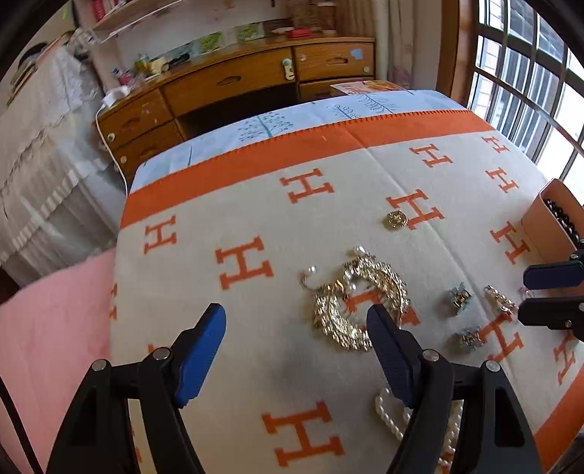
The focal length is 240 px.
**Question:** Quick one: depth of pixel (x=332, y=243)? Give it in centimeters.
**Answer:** 20.1cm

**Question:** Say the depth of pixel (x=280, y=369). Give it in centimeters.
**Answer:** 14.6cm

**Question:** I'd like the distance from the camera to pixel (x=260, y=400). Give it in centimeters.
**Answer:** 13.5cm

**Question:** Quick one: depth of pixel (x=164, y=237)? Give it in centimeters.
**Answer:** 23.6cm

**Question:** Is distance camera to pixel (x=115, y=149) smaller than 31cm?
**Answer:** no

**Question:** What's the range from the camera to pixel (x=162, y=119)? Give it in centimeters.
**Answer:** 73.7cm

